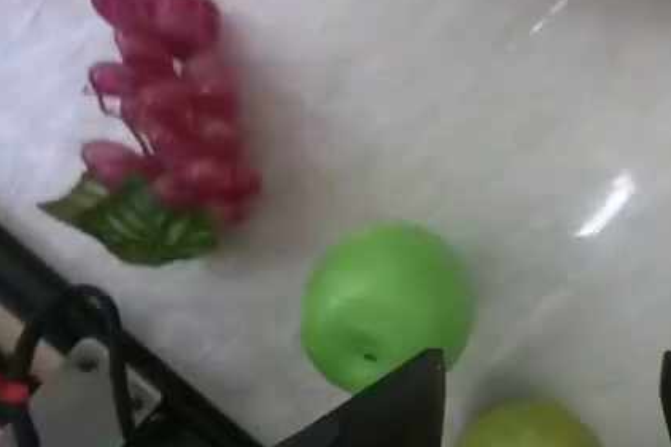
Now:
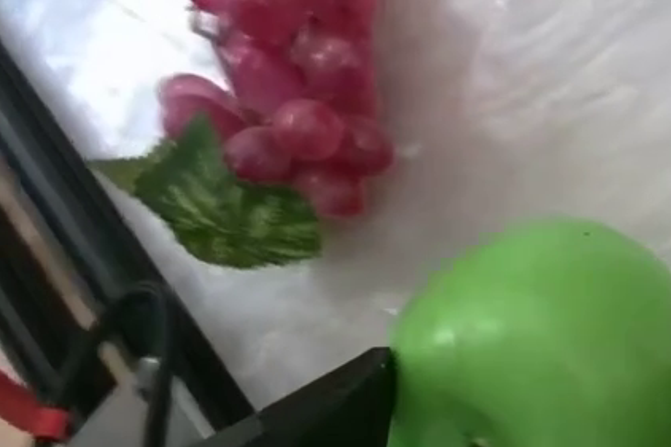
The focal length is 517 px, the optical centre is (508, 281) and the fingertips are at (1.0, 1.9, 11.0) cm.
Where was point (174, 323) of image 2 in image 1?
[113, 316]
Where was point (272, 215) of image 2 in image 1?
[184, 228]
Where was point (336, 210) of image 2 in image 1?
[225, 221]
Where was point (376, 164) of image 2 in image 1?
[249, 191]
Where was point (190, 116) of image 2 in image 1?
[121, 172]
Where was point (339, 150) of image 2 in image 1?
[231, 185]
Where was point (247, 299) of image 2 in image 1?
[154, 289]
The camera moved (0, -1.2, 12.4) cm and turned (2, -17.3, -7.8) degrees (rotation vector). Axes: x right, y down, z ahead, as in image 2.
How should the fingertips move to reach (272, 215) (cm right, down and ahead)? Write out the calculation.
In image 1: (184, 228)
Lens distortion: small
Without the rotation = (184, 228) rotated by (-2, 17.3, 7.8) degrees = (379, 223)
Parallax in x = 379 - 272 = 107 px
Pixels from centre = 379 - 508 = -129 px
Depth = (focal length × move right - pixels from centre × move ahead) / parallax = (517 × 0 - (-129) × 12.4) / 107 = (0 - (-1599.6)) / 107 = 1599.6 / 107 = 14.9 cm
Right of the camera = (x - centre x) × depth / focal length = (272 - 508) × 14.9 / 517 = -6.8 cm
Down from the camera = (y - centre y) × depth / focal length = (215 - 281) × 14.9 / 517 = -1.9 cm
From the fingertips = (right, down, depth) - fingertips = (-6.8, -1.9, 14.9) - (1.0, 1.9, 11.0) = (-7.8, -3.8, 3.9) cm
Between the fingers? no
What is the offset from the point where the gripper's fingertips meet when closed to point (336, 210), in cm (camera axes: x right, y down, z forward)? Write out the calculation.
In image 1: (225, 221)
Lens distortion: small
Without the rotation = (225, 221) rotated by (-2, 17.3, 7.8) degrees = (412, 221)
Parallax in x = 412 - 336 = 76 px
Pixels from centre = 412 - 508 = -96 px
Depth = (focal length × move right - pixels from centre × move ahead) / parallax = (517 × 0 - (-96) × 12.4) / 76 = (0 - (-1190.4)) / 76 = 1190.4 / 76 = 15.7 cm
Right of the camera = (x - centre x) × depth / focal length = (336 - 508) × 15.7 / 517 = -5.2 cm
Down from the camera = (y - centre y) × depth / focal length = (210 - 281) × 15.7 / 517 = -2.2 cm
From the fingertips = (right, down, depth) - fingertips = (-5.2, -2.2, 15.7) - (1.0, 1.9, 11.0) = (-6.2, -4.1, 4.7) cm
Between the fingers? no
